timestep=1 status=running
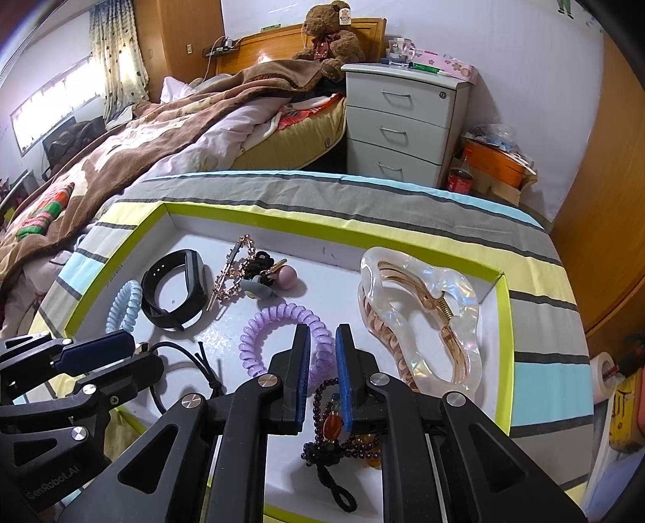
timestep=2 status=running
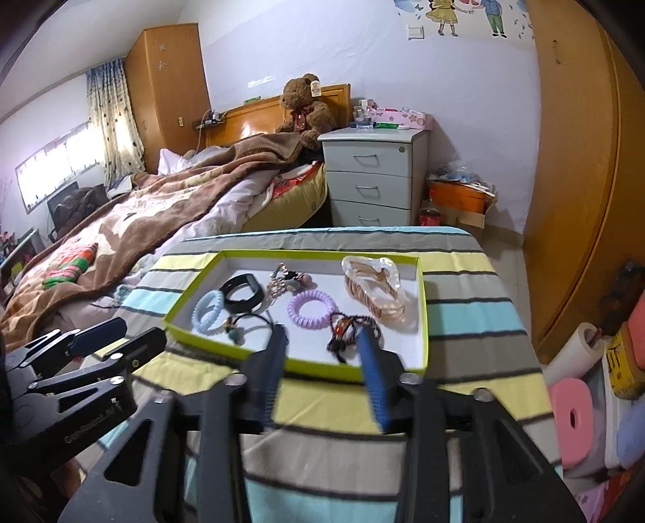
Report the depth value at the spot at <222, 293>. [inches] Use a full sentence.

The image puts the spot at <222, 293> at a depth of 12.0 inches.

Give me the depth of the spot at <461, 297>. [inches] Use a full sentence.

In camera coordinates, the spot at <461, 297> has a depth of 10.3 inches.

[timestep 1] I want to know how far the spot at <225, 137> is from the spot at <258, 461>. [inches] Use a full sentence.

The vector from the spot at <225, 137> to the spot at <258, 461> has a length of 26.1 inches.

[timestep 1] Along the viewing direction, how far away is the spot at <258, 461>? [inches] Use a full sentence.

The z-distance from the camera to the spot at <258, 461> is 1.8 inches.

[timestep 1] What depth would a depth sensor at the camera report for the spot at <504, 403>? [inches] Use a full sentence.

In camera coordinates, the spot at <504, 403> has a depth of 3.2 inches.

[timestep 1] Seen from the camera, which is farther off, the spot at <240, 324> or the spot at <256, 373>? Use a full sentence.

Of the spot at <240, 324> and the spot at <256, 373>, the one sitting further away is the spot at <240, 324>.

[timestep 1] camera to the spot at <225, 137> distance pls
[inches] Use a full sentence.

Relative to the camera, the spot at <225, 137> sits at a depth of 21.0 inches.

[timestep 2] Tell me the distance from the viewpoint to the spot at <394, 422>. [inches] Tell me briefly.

The spot at <394, 422> sits 2.5 inches from the camera.

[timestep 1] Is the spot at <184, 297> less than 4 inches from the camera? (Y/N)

N

